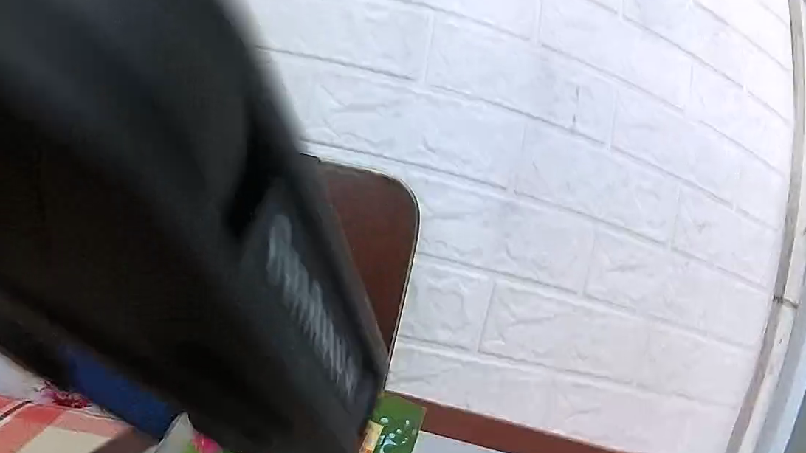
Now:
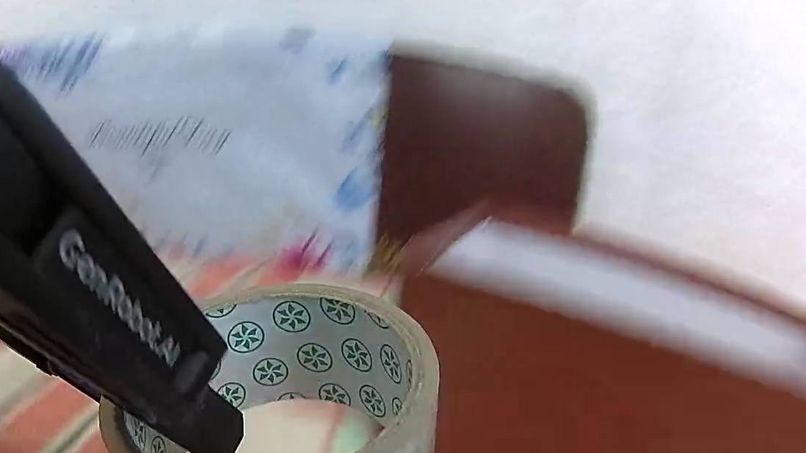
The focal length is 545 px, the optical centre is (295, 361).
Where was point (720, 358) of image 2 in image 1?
out of view
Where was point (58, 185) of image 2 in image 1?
on the gripper
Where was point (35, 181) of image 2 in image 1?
on the gripper
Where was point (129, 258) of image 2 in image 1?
on the gripper
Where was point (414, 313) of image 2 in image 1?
out of view
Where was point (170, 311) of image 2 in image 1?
on the gripper
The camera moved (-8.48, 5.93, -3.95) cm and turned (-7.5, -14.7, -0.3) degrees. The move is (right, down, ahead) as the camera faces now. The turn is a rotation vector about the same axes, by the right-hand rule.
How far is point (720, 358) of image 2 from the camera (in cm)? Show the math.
Match in image 1: out of view, so can't triangulate
Estimated depth ≈ 16.2 cm
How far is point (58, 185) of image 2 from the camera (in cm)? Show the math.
Match in image 1: it moves with the camera, so can't triangulate
Estimated depth ≈ 4.8 cm
